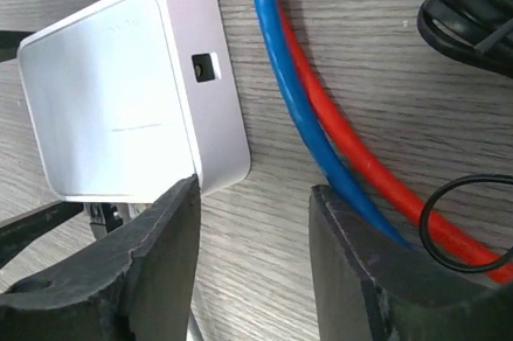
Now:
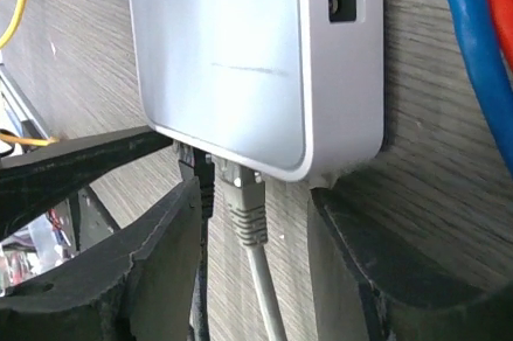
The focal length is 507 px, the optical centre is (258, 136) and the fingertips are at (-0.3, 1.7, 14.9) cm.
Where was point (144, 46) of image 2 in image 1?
[47, 133]
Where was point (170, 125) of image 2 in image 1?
[81, 192]
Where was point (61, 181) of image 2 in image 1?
out of view
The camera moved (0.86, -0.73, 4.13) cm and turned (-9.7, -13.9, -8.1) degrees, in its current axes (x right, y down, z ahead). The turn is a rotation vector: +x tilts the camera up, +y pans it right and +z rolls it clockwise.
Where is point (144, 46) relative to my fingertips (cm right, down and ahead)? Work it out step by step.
Match in image 1: (47, 133)
Lens distortion: small
Without the rotation = (47, 133) rotated by (9.7, 13.9, 8.1) degrees = (186, 29)
Disparity in x = 186 - 144 = 42 px
Pixels from centre = 186 - 258 = -72 px
Depth = (focal length * move right - pixels from centre * move ahead) / disparity = (507 * 0.86 - (-72) * 4.13) / 42 = (436.02 - (-297.36)) / 42 = 733.38 / 42 = 17.5 cm
Right of the camera = (x - centre x) * depth / focal length = (144 - 258) * 17.5 / 507 = -3.9 cm
Down from the camera = (y - centre y) * depth / focal length = (46 - 136) * 17.5 / 507 = -3.1 cm
Offset = (right, down, depth) - fingertips = (-3.9, -3.1, 17.5) - (-0.3, 1.7, 14.9) = (-3.6, -4.8, 2.6) cm
Is that point where the fingertips would close? no
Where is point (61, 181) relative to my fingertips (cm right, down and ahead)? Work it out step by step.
Match in image 1: out of view, so can't triangulate
Depth ~ 16.1 cm
Right of the camera = (x - centre x) * depth / focal length = (61 - 258) * 16.1 / 507 = -6.3 cm
Down from the camera = (y - centre y) * depth / focal length = (181 - 136) * 16.1 / 507 = 1.4 cm
Offset = (right, down, depth) - fingertips = (-6.3, 1.4, 16.1) - (-0.3, 1.7, 14.9) = (-6.0, -0.3, 1.2) cm
Is that point where the fingertips would close? no
